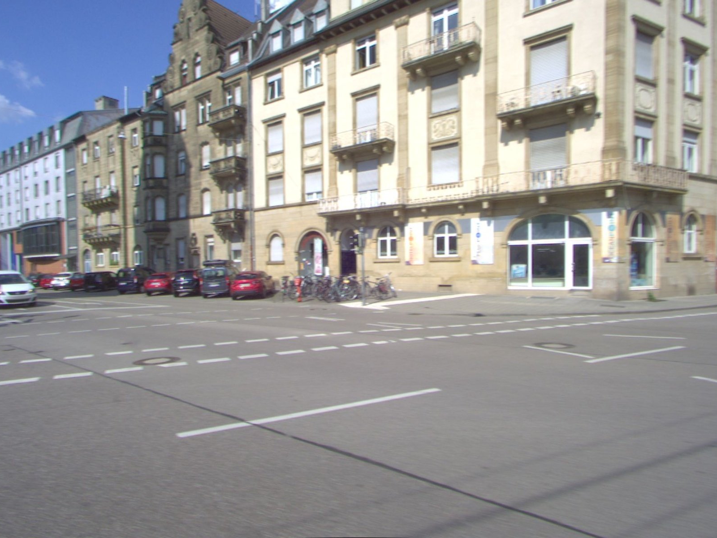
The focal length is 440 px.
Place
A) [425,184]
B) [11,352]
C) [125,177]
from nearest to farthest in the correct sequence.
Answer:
[11,352] → [425,184] → [125,177]

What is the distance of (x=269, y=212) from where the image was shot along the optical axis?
102 feet

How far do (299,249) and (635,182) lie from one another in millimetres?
19111

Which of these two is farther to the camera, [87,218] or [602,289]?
[87,218]

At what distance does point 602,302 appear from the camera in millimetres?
18344

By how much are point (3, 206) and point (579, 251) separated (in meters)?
79.4

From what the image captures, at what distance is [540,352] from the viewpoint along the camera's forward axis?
8.14 meters

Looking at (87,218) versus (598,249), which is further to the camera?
(87,218)

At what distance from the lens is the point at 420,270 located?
24.0m

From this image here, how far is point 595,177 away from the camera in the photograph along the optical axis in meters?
18.1

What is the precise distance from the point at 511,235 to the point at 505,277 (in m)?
1.95

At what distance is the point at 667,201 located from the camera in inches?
793

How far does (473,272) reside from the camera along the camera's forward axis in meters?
22.2

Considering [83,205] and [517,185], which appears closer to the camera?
[517,185]

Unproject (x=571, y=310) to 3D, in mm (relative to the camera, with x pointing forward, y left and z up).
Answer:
(16124, -7761, -1456)

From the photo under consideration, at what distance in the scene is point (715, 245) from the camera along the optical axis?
22227mm

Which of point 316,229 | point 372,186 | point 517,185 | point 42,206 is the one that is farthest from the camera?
point 42,206

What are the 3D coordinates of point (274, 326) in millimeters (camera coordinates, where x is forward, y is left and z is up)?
(12298, 2366, -1555)

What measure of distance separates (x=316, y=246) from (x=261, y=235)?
5.12 meters

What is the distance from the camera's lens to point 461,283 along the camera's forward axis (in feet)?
74.1

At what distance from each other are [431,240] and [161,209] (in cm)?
2656

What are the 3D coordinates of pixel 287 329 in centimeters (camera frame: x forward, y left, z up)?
(1143, 185, -153)

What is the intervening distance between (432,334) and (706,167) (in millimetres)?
19976
